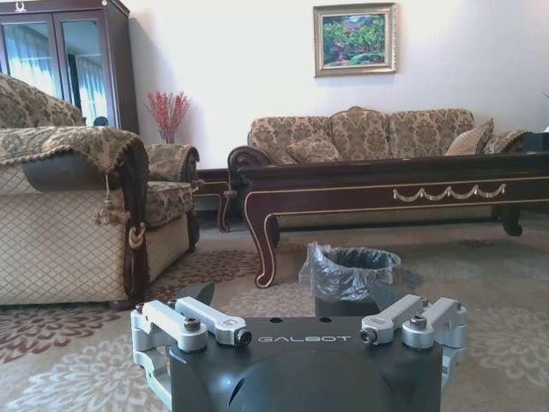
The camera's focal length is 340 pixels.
How big is the depth gap between point [30, 23] and point [383, 199] in m? Use a full sentence.
Answer: Point [30, 23] sits deeper in the scene than point [383, 199], by 1.53 m.
Give an estimate of the distance between point [457, 52] and point [383, 199]. (in m) Tell me briefly.
Answer: Going straight from point [457, 52] to point [383, 199] covers 2.77 m.
How much greater is the camera distance to point [457, 52] than to point [111, 315] in m? Use a full sentence.
Answer: From the viewpoint, point [457, 52] is farther than point [111, 315] by approximately 2.07 m.
Which is farther from the spot the photo was taken from, point [196, 134] or point [145, 154]? Use a full sentence.
Answer: Between point [196, 134] and point [145, 154], the object deeper in the scene is point [196, 134].
How far are point [111, 315] and point [145, 154] from each other in m? Use a full sentence.
Answer: The actual distance between point [111, 315] and point [145, 154] is close to 0.61 m.
Distance, point [274, 265] to point [30, 23] in m? Use a full sentence.
Answer: Measured point to point, point [274, 265] and point [30, 23] are 3.20 m apart.
